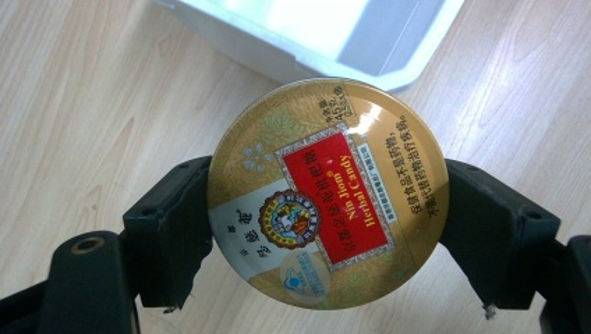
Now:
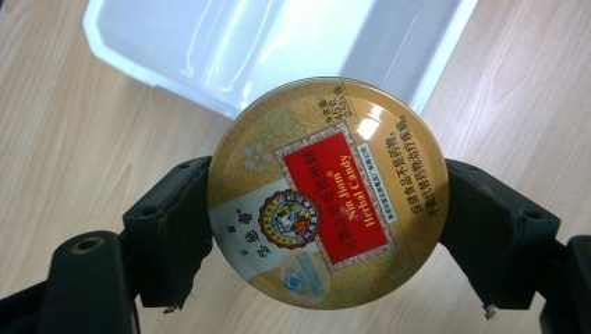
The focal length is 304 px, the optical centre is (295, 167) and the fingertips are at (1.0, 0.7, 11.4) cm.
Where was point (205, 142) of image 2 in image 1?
[210, 98]
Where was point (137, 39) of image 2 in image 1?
out of view
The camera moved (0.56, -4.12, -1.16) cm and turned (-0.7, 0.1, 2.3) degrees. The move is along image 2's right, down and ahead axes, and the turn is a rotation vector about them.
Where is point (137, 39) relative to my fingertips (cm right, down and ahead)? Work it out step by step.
Same point in image 1: out of view, so can't triangulate
Estimated depth ≈ 18.9 cm
Right of the camera ≈ -10.0 cm
Down from the camera ≈ -8.0 cm
Offset = (right, down, depth) - fingertips = (-10.0, -8.0, 18.9) - (1.0, 0.7, 11.4) = (-11.0, -8.7, 7.5) cm
Is that point where the fingertips would close? no
